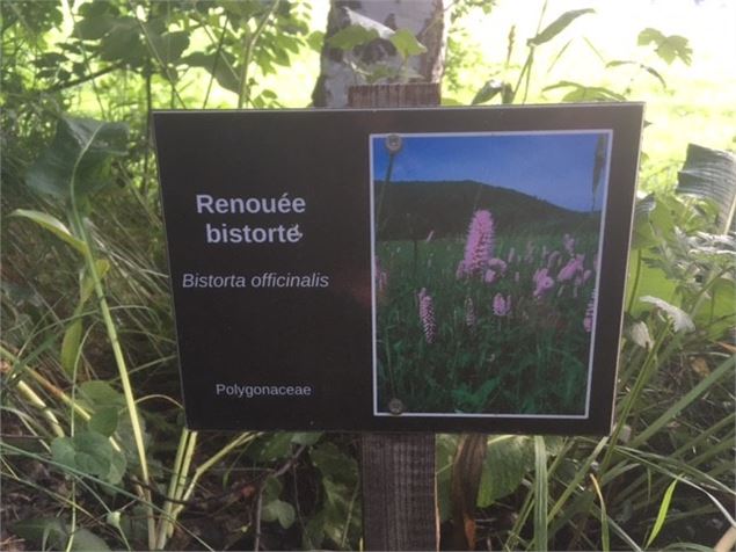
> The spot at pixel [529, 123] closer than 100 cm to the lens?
yep
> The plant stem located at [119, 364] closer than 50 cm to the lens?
nope
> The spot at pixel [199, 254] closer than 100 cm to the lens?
yep
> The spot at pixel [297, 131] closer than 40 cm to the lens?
nope
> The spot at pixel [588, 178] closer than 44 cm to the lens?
nope
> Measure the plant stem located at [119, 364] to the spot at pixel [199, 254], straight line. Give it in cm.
Best guess: 12.9 cm.
